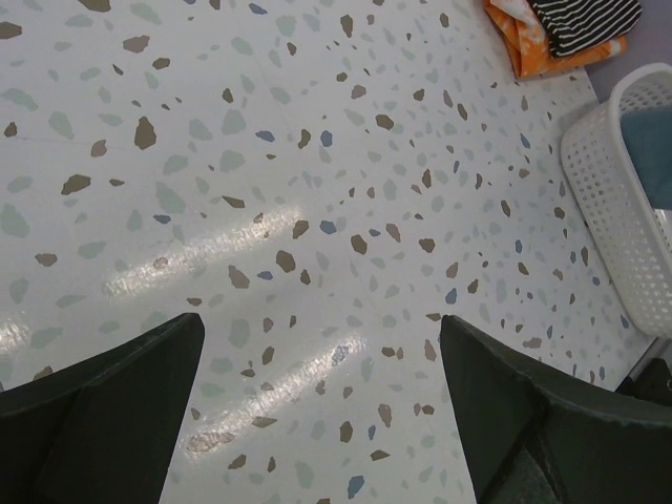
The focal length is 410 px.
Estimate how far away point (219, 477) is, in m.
0.277
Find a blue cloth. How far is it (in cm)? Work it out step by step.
Pixel: (647, 128)
Edges: (646, 110), (646, 193)
Size in the image = 193 - 110 = 83 px
Real size ~ 9.1 cm
Depth = focal length * real size / size in the image = 410 * 9.1 / 83 = 45.0 cm
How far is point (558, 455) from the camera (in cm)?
7.0
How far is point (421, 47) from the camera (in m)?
0.444
